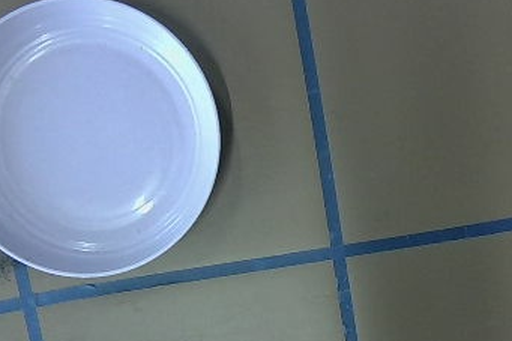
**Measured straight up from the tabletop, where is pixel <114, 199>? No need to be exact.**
0 cm

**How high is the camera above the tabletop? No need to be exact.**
52 cm

